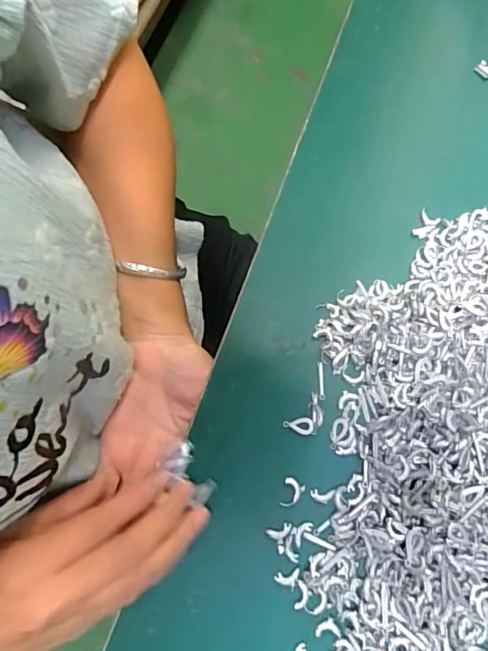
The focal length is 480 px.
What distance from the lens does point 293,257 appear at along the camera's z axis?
32.2 cm

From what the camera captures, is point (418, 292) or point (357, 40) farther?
point (357, 40)

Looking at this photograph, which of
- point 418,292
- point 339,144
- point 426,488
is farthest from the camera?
point 339,144

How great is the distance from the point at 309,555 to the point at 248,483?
53mm

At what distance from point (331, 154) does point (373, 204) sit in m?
0.051

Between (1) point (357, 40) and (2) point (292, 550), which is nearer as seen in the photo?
(2) point (292, 550)

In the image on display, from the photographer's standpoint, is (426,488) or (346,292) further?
(346,292)

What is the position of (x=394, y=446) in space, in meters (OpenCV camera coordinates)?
(0.094, 0.068, 0.281)

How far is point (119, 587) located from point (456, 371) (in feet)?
0.705

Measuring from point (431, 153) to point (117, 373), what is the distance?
10.18 inches

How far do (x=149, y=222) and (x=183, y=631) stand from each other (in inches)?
9.70

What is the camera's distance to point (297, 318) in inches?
12.46

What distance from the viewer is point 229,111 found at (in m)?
1.151

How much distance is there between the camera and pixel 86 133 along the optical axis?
322 millimetres

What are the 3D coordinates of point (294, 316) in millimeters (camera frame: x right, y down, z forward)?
(39, -10, 317)

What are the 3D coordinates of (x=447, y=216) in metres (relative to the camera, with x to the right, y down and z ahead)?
(0.145, -0.079, 0.303)

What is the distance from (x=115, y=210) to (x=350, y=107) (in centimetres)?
18.7

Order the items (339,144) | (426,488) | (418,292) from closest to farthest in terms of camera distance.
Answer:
1. (426,488)
2. (418,292)
3. (339,144)

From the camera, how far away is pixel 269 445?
0.999ft

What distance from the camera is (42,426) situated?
0.250 metres

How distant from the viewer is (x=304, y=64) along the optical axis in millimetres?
1094

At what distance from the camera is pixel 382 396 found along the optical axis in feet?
0.962

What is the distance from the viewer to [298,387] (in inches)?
12.10
